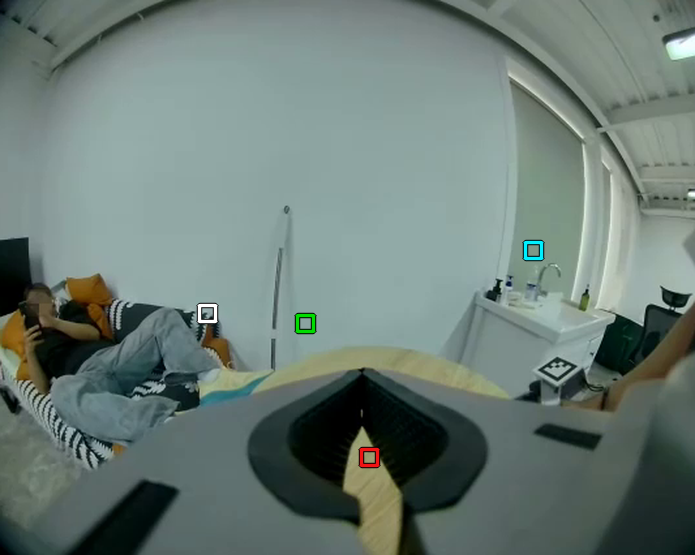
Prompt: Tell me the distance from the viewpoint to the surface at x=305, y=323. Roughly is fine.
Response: 89 cm

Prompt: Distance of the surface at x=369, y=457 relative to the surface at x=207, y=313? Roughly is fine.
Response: 92 cm

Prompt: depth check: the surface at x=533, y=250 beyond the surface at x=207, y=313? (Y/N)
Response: Y

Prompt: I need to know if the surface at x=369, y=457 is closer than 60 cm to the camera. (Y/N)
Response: Y

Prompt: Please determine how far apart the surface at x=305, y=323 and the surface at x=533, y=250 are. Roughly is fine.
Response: 157 cm

